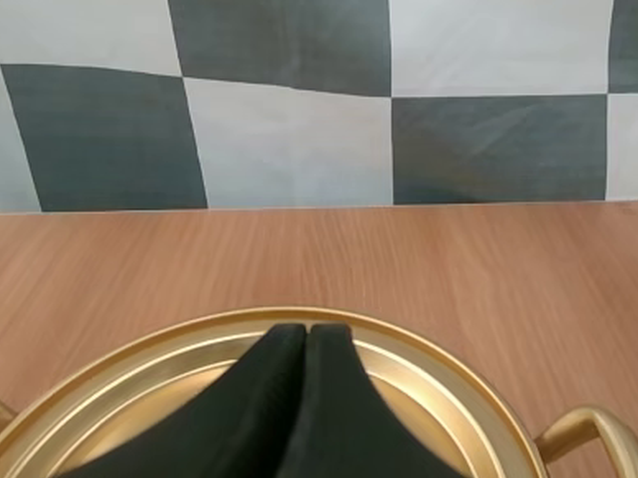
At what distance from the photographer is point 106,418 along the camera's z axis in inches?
8.67

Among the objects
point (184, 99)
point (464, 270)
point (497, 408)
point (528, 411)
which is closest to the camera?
point (497, 408)

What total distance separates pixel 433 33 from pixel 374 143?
0.087 meters

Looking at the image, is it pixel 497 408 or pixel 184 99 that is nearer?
pixel 497 408

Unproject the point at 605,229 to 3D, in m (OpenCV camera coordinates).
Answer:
(0.196, -0.007, 0.421)

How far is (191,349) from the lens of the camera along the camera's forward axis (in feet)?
0.775

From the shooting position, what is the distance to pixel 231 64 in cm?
45.1

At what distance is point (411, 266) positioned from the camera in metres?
0.403

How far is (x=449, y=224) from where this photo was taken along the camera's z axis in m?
0.439

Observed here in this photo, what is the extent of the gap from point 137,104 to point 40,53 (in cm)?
8.0

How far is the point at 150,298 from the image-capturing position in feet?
1.278

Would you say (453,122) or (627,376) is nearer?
(627,376)

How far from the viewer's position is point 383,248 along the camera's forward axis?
0.419 metres

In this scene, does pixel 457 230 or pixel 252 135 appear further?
pixel 252 135

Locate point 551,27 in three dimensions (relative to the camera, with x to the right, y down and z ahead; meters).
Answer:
(0.159, -0.146, 0.416)

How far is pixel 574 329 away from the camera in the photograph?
346 millimetres

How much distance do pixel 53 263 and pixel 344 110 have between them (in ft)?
0.707

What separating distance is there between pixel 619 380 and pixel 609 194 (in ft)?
0.613

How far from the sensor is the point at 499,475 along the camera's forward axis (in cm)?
19.2

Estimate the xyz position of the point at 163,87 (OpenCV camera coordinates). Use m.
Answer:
(-0.113, -0.111, 0.472)

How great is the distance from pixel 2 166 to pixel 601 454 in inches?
19.40

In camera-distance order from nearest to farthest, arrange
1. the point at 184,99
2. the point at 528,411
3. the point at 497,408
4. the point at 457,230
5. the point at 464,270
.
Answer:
the point at 497,408
the point at 528,411
the point at 464,270
the point at 457,230
the point at 184,99

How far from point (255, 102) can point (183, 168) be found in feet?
0.277
